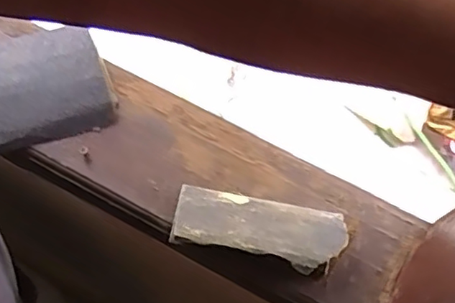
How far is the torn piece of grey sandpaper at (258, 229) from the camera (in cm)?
47.9
